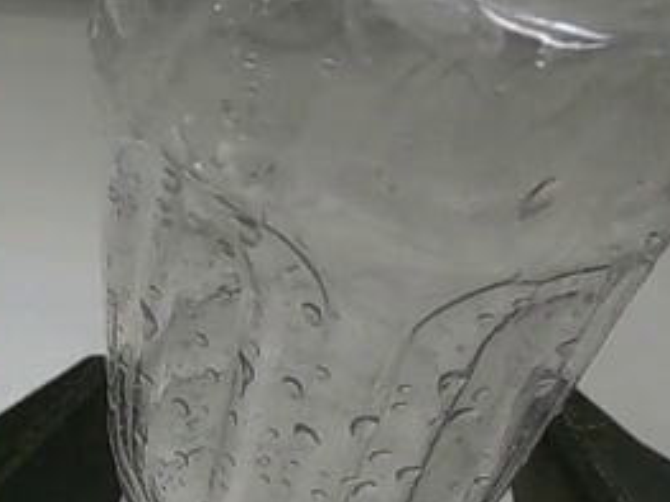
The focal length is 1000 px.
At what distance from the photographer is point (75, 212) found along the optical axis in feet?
1.99

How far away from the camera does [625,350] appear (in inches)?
27.36

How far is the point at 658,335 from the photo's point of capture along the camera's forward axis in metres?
0.71

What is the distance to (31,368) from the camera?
55.5 centimetres

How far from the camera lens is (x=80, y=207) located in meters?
0.61
